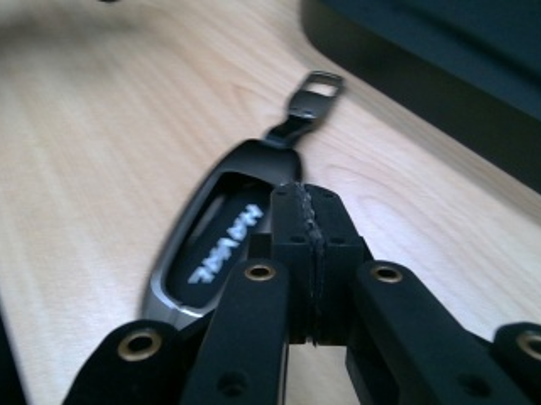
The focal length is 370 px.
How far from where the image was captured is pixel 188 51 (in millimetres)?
225

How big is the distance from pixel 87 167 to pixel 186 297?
10.1 centimetres

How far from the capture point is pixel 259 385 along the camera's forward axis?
4.8cm

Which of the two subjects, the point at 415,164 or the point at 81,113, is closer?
the point at 415,164

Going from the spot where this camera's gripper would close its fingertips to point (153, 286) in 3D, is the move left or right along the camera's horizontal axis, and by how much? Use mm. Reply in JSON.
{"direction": "left", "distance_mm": 47}

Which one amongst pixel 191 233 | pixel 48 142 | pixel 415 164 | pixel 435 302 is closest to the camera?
pixel 435 302

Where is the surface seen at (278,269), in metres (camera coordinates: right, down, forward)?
(0.002, 0.014, 0.075)

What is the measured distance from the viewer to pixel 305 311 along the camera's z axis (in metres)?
0.082

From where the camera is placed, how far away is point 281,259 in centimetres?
8.1

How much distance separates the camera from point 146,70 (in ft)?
0.714

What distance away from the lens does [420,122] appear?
17.7 cm

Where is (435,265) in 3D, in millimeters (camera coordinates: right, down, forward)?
(61, 23, 135)

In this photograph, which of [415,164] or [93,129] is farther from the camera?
[93,129]

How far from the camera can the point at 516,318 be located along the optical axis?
0.122 m

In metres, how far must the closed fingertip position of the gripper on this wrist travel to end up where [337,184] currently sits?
0.053

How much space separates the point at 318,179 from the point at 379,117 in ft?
0.164

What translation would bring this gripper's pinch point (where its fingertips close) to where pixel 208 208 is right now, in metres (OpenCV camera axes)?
(-0.034, -0.006, 0.034)

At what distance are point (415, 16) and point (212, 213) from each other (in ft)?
0.602

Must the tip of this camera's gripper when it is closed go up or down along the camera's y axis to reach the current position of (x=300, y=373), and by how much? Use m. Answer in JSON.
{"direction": "down", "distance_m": 0.046}

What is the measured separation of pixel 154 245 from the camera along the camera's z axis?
148mm

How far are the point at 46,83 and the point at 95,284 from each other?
14.4 centimetres

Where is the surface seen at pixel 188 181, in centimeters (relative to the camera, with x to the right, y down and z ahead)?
(-3.7, -1.0, 16.6)

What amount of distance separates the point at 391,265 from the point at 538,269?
0.090 meters

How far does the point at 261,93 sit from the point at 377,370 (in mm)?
160

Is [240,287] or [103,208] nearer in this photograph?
[240,287]

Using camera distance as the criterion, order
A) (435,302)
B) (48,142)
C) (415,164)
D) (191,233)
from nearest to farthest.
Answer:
(435,302)
(191,233)
(415,164)
(48,142)

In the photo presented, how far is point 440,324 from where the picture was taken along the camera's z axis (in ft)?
0.195
